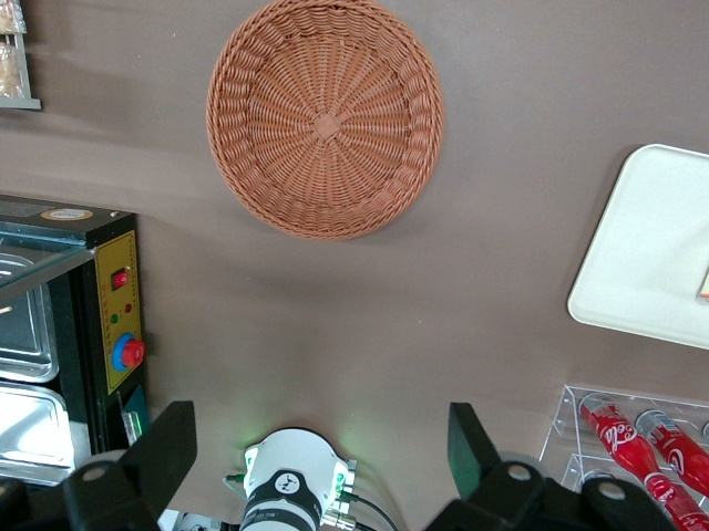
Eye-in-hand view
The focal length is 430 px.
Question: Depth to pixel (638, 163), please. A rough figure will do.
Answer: Approximately 57 centimeters.

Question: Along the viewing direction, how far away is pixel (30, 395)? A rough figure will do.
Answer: Its depth is about 63 centimeters.

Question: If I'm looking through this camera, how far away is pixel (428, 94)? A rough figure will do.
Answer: About 52 centimeters from the camera.

